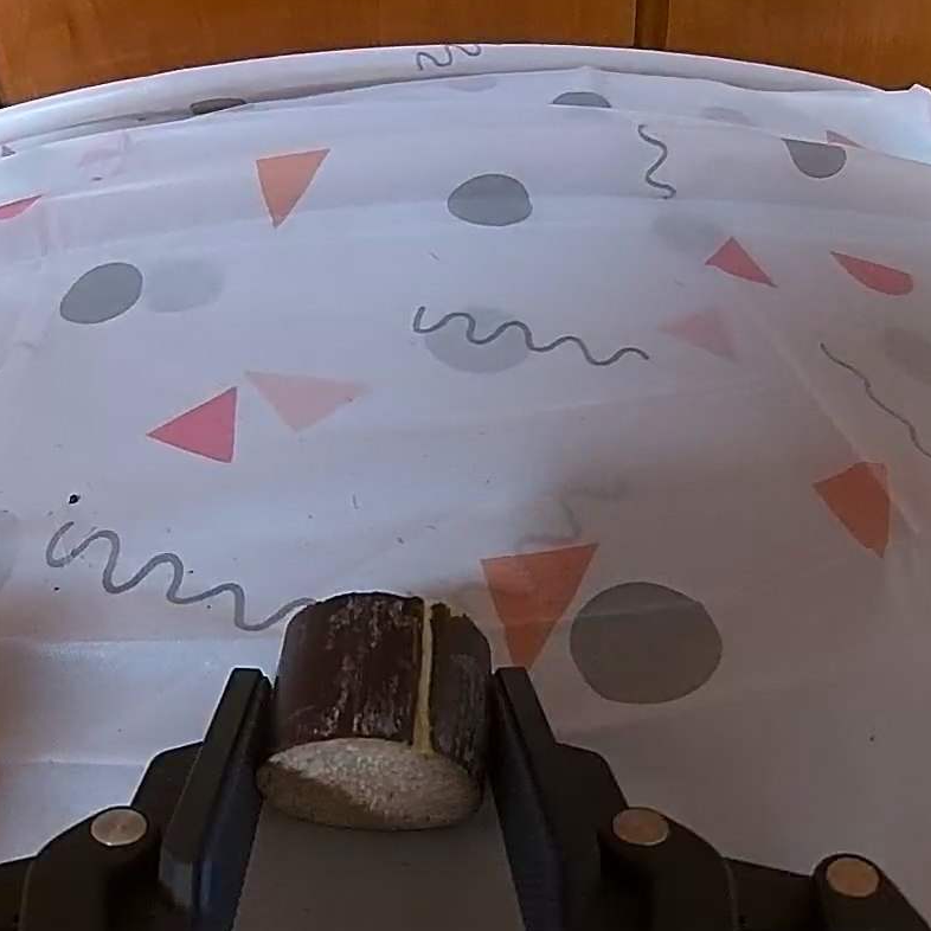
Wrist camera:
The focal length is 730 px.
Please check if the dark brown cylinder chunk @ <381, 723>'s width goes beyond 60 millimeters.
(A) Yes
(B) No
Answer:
B
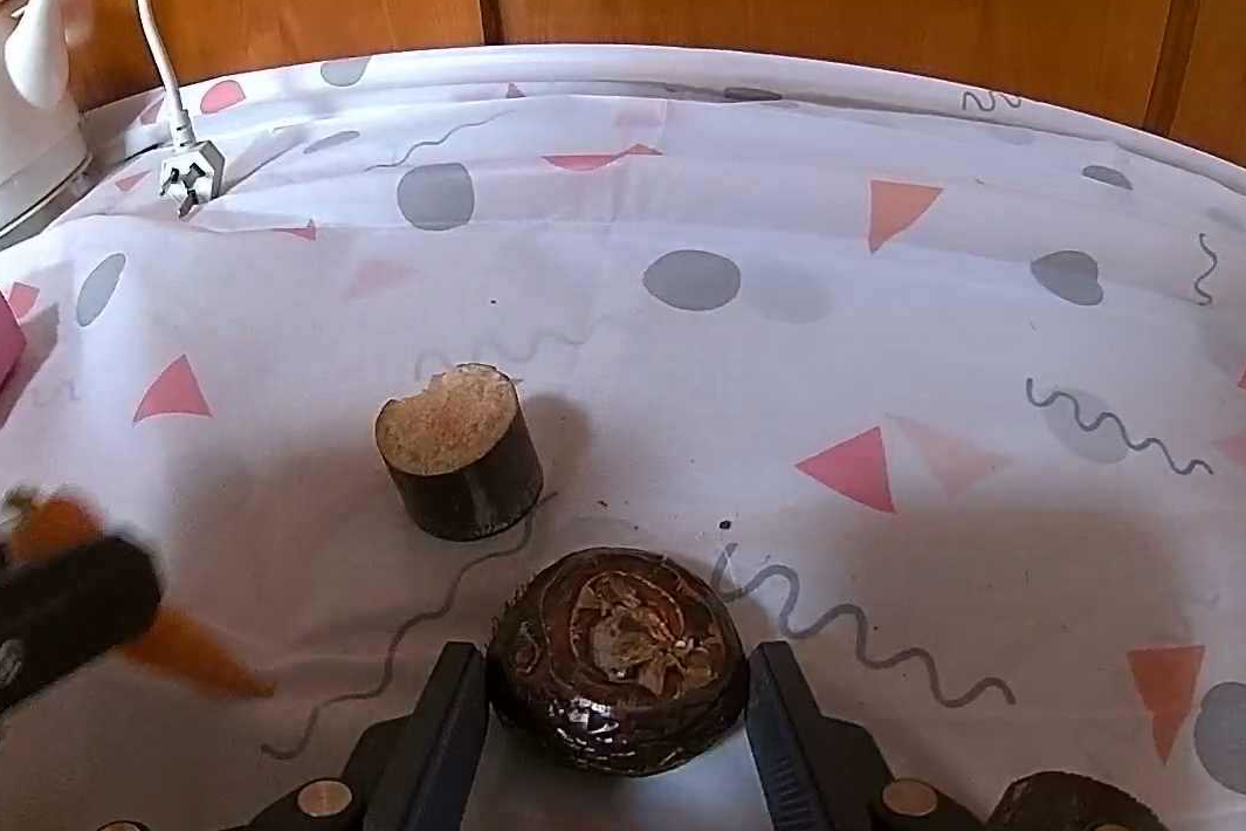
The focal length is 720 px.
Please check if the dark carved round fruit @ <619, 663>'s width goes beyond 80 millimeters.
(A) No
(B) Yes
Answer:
A
